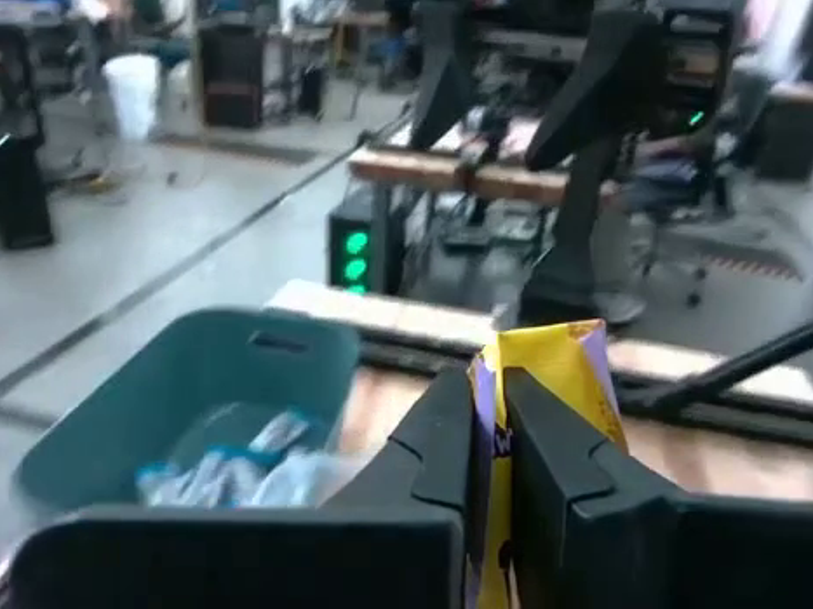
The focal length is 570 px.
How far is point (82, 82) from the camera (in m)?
4.355
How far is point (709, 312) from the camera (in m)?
2.894
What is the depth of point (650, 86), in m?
0.258
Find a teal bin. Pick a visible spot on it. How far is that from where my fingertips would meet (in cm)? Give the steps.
Where the fingertips would meet: at (482, 399), depth ≈ 11.0 cm
Teal bin: at (249, 362), depth ≈ 59.0 cm
Ahead = object depth - fingertip depth = 59.0 - 11.0 = 48.0 cm
Right of the fingertips ≈ -19.9 cm
Down from the fingertips ≈ 4.6 cm
Straight-line distance = sqrt(ahead^2 + right^2 + down^2) = sqrt(48.0^2 + (-19.9)^2 + 4.6^2) = 52.2 cm
